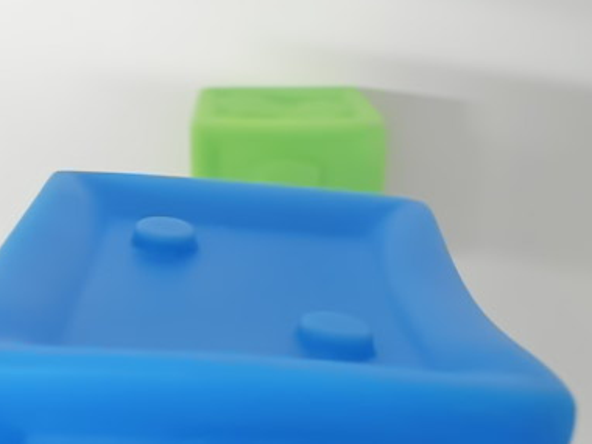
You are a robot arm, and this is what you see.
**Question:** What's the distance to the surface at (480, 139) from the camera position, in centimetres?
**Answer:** 26.9

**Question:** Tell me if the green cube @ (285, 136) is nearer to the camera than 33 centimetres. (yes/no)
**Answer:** Yes

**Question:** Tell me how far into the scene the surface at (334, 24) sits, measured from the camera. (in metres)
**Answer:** 0.253

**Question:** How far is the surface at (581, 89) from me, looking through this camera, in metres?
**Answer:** 0.265

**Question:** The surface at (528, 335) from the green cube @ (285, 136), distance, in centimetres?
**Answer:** 13.3

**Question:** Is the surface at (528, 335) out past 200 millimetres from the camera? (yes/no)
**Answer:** Yes

